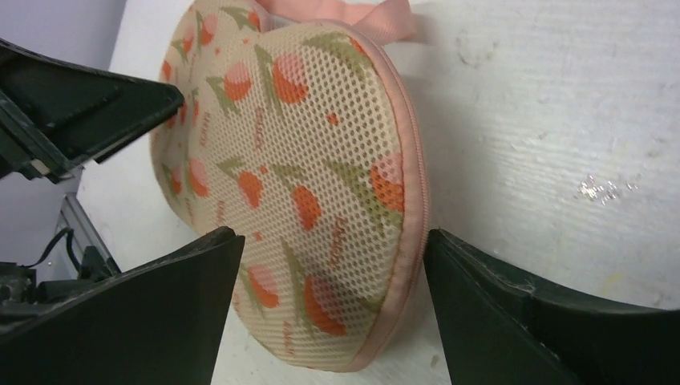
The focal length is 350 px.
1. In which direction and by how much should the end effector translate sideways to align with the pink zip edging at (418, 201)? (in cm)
3.3 centimetres right
